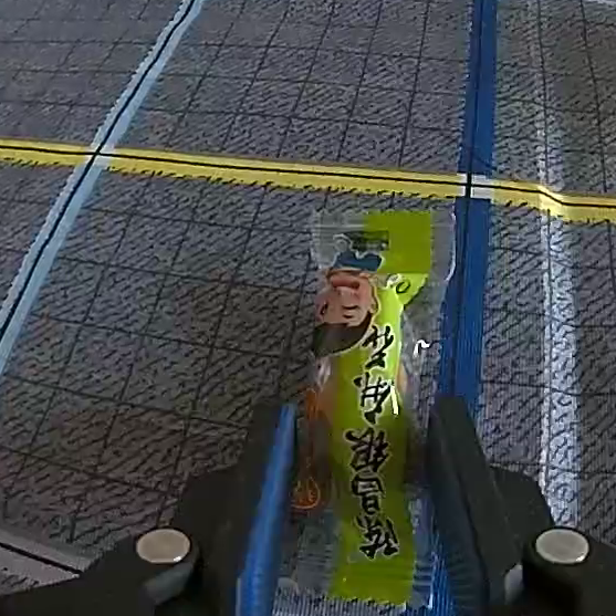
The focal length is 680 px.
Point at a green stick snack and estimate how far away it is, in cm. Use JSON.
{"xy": [371, 258], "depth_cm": 13.6}
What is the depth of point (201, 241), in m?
0.16
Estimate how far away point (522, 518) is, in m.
0.09
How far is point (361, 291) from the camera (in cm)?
13.0
